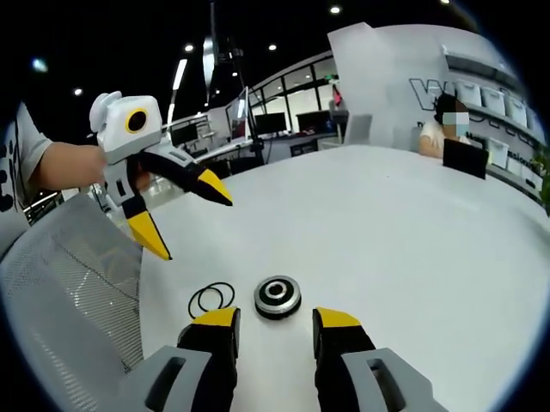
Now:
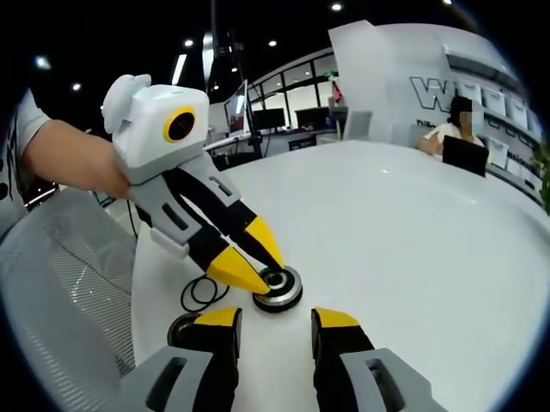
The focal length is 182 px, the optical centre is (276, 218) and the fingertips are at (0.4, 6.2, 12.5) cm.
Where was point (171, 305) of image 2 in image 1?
[179, 314]
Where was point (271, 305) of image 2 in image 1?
[272, 313]
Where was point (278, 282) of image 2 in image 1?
[279, 292]
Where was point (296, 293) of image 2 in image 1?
[295, 302]
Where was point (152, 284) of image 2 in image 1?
[160, 293]
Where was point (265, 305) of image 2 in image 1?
[266, 312]
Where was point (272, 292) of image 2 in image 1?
[273, 301]
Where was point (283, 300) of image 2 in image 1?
[283, 308]
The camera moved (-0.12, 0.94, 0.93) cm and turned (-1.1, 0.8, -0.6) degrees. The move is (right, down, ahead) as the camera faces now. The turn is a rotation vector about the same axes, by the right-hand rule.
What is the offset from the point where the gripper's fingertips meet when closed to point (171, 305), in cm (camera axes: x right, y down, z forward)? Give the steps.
Same point in image 1: (179, 314)
Lens distortion: too large to triangulate
Depth ≈ 14.8 cm
Right of the camera ≈ -10.8 cm
Down from the camera ≈ 8.9 cm
Offset = (right, down, depth) - fingertips = (-10.8, 8.9, 14.8) - (0.4, 6.2, 12.5) = (-11.2, 2.7, 2.3) cm
If I closed now, would that point be between the fingertips? no
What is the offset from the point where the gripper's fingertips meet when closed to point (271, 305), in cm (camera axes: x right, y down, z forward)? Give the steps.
Same point in image 1: (272, 313)
Lens distortion: small
Corrected for the turn = (272, 313) rotated by (1.1, -0.8, 0.6) degrees = (269, 309)
Shift in y = 309 - 305 = 4 px, too small to triangulate
Depth ≈ 13.1 cm
Right of the camera ≈ -0.4 cm
Down from the camera ≈ 6.9 cm
Offset = (right, down, depth) - fingertips = (-0.4, 6.9, 13.1) - (0.4, 6.2, 12.5) = (-0.8, 0.7, 0.6) cm
If I closed now, would that point be between the fingertips? maybe
